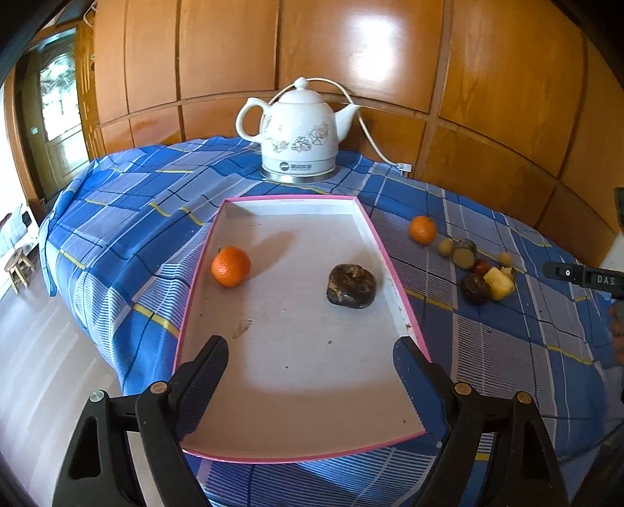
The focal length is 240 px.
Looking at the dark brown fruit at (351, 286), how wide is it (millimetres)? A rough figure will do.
45 mm

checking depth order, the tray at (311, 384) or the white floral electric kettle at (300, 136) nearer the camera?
The tray

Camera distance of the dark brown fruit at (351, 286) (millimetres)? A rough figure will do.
214 mm

